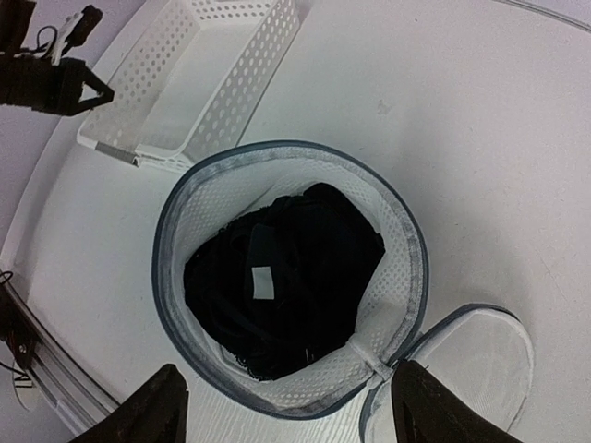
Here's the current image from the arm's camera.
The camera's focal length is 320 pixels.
> Of the two, the spot at pixel (251, 39) and the spot at pixel (534, 173), which one is farther back?
1: the spot at pixel (534, 173) 2: the spot at pixel (251, 39)
2: the spot at pixel (251, 39)
> What's farther from the viewpoint: the spot at pixel (436, 371) or the spot at pixel (410, 95)?
1: the spot at pixel (436, 371) 2: the spot at pixel (410, 95)
2: the spot at pixel (410, 95)
> What's the depth of the spot at pixel (402, 332) in this frame?
1: 178 millimetres 2: 123 millimetres 3: 85 millimetres 4: 257 millimetres
1: 178 millimetres
> Please give distance of the spot at pixel (539, 169) from the spot at pixel (402, 332).
1: 236 millimetres 2: 117 millimetres
1: 236 millimetres
> Would you say the spot at pixel (256, 97) lies more than 160 millimetres from where the camera is?
1: Yes 2: No
1: Yes
> Could you estimate how far the spot at pixel (539, 169) is from the camera?
1: 156 millimetres 2: 253 millimetres
2: 253 millimetres
